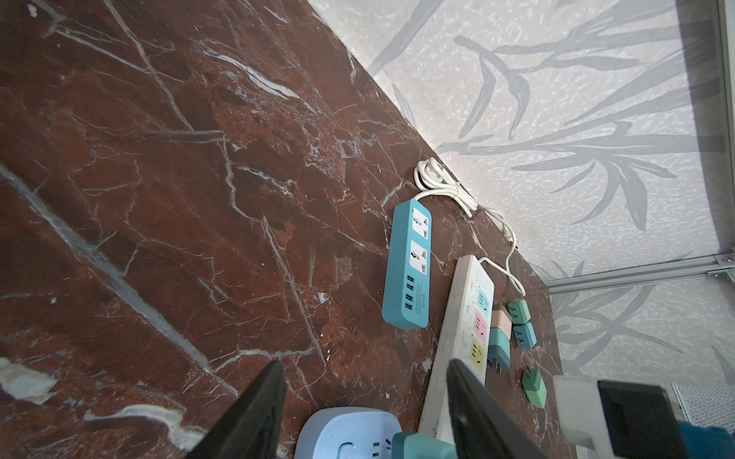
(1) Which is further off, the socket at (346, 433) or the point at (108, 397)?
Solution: The socket at (346, 433).
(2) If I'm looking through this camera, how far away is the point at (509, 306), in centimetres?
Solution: About 54.6 cm.
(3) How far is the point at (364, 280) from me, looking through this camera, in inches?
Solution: About 11.9 in.
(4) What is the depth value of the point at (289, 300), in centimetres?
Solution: About 23.4 cm.
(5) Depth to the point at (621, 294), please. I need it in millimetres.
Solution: About 709 mm.
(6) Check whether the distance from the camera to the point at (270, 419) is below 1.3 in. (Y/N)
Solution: N.
